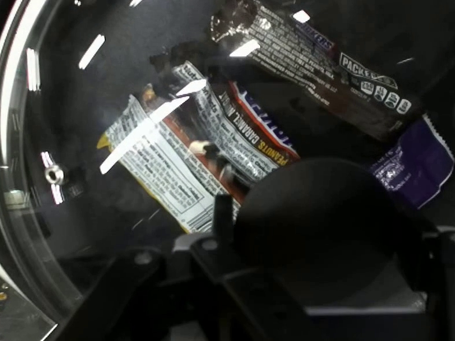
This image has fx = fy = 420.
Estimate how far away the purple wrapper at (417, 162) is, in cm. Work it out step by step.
Physical span ≈ 4.0 cm
Endpoints: (396, 142), (443, 186)
Span in the image = √((443 - 396)² + (186 - 142)²) = 64 px
Depth = focal length × physical span / span in the image = 420 × 4.0 / 64 = 26.2 cm
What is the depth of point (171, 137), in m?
0.23
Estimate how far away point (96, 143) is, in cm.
24.8
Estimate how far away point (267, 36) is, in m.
0.21
